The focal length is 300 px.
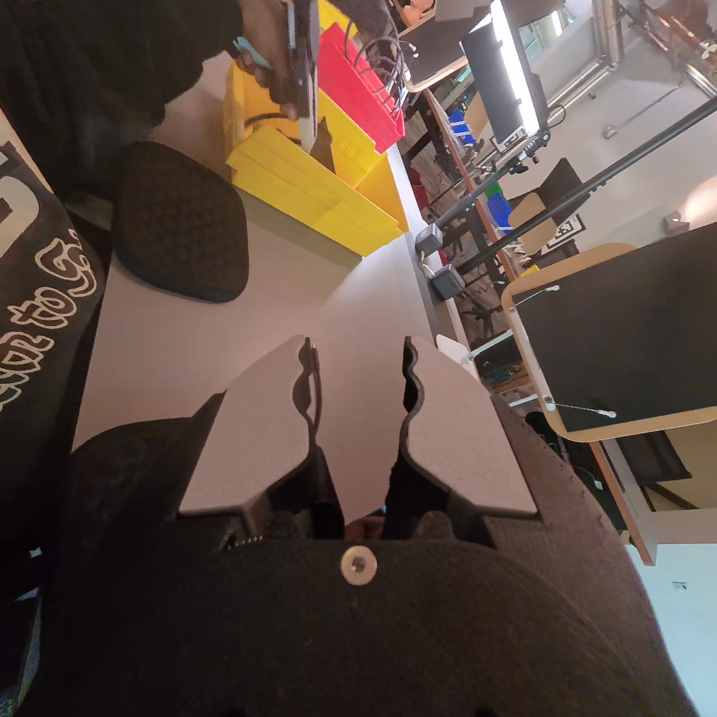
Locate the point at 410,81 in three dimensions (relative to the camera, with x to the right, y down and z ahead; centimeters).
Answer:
(16.9, -90.2, 98.0)

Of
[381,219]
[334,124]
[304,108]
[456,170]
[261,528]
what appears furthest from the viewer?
[456,170]

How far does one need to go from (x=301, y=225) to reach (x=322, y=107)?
0.213m

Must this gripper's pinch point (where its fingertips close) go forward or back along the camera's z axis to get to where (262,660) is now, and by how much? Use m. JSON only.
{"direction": "back", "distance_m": 0.104}

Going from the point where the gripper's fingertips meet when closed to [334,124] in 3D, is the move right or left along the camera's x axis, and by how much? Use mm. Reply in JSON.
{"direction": "left", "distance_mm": 42}

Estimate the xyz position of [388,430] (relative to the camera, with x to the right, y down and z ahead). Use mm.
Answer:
(45, 106, 444)

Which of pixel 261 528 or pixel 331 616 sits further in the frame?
pixel 261 528

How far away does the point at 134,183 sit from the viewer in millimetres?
291

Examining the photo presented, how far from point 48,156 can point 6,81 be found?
4.7cm

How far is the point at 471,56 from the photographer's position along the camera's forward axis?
695mm

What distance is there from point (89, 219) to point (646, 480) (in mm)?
2717

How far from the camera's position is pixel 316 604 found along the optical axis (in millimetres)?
45

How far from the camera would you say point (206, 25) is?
11.09 inches

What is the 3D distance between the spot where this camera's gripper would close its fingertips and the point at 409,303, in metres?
0.541

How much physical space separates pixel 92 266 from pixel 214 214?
14.5 centimetres

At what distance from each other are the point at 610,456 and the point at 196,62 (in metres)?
2.055

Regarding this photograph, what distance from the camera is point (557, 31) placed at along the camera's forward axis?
14.136ft

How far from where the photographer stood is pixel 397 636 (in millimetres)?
42

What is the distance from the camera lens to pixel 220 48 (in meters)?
0.308

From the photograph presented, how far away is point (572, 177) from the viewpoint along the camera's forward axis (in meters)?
1.660

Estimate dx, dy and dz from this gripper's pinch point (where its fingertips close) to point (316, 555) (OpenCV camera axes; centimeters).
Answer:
(-0.7, 4.2, -9.4)

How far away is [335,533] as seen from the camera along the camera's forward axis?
12.10 inches

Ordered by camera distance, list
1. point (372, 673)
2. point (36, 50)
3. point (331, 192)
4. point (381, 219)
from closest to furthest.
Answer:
point (372, 673), point (36, 50), point (331, 192), point (381, 219)

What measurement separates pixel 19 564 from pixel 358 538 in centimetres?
24.7

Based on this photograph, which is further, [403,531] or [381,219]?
[381,219]

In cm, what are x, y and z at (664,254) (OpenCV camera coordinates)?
(53.3, -18.2, 52.3)
